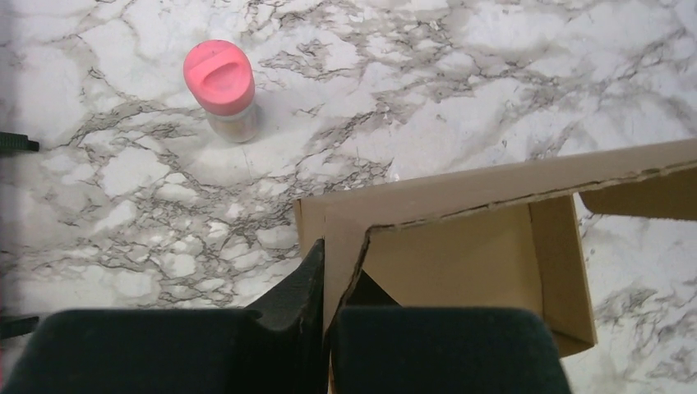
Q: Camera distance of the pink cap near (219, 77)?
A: 22.1 cm
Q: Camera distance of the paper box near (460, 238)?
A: 36.8 cm
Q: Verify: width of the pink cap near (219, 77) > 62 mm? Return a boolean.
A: false
